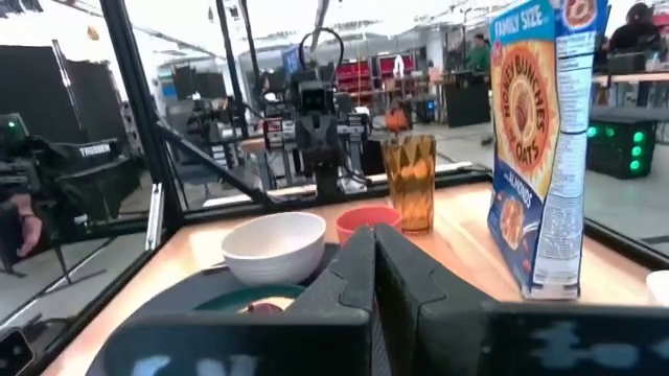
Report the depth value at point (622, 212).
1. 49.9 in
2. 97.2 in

2.

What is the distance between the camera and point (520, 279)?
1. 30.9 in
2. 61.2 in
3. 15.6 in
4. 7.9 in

3.

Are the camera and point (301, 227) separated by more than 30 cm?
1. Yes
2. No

1.

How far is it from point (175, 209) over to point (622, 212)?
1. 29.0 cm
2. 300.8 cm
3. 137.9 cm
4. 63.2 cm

2.

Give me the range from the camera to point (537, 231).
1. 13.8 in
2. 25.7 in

1.

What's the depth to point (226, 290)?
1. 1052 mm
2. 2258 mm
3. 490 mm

3.

